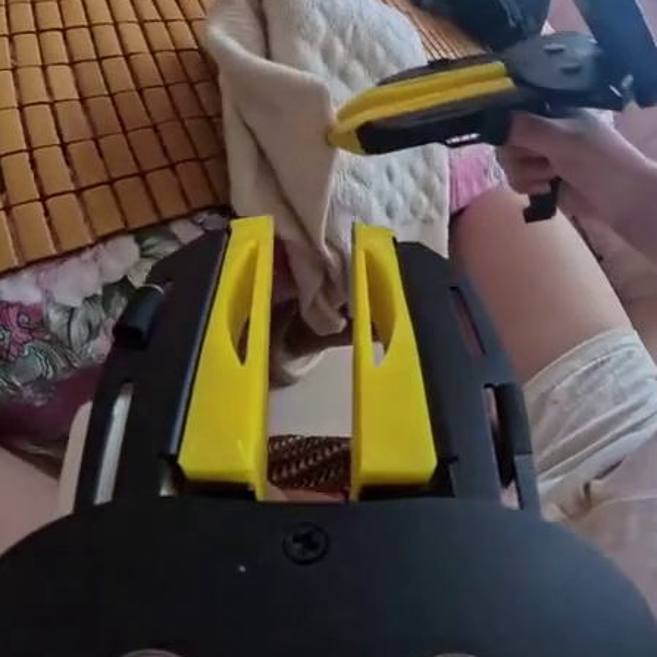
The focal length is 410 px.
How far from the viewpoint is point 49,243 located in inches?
8.95

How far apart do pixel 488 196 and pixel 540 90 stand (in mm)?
291

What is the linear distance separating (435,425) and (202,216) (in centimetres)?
26.1

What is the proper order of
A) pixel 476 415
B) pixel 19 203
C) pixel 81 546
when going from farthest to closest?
pixel 19 203 → pixel 476 415 → pixel 81 546

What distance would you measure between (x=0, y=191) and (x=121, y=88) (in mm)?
127

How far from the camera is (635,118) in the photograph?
1248mm

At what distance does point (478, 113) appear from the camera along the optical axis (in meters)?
0.182

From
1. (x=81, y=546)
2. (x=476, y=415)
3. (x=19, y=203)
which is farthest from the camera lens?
(x=19, y=203)

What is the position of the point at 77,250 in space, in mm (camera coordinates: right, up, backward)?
(-165, 43, -240)

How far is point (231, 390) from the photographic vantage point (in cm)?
7.8

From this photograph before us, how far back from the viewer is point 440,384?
8.0 centimetres

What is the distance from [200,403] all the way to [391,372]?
1.44 inches

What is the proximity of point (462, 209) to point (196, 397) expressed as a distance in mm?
456

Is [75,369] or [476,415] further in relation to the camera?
[75,369]

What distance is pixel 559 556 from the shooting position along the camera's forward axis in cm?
5.3

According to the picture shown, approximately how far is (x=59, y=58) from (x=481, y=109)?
31.6 centimetres

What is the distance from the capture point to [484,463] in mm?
69

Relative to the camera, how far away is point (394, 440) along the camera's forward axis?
2.86 inches

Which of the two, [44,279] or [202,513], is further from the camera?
[44,279]

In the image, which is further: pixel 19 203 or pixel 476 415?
pixel 19 203

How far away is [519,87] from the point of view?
178 millimetres

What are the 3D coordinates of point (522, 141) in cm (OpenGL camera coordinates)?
(11.2, 10.0, -20.4)

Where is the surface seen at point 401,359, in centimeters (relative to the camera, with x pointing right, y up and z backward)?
(1.5, -0.7, -8.4)
